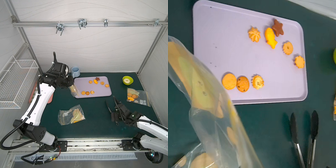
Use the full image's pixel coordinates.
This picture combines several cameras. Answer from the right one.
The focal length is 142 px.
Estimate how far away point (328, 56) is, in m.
0.584
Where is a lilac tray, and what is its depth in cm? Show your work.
Location: (220, 38)
Opposite edges: (248, 9), (252, 103)
Size in pixels = sqrt((252 - 248)**2 + (103 - 9)**2) = 94 px
Actual size ~ 27.3 cm
Distance = focal length * actual size / size in pixels = 142 * 27.3 / 94 = 41.2 cm
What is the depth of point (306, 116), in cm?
50.8
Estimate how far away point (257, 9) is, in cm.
46.5
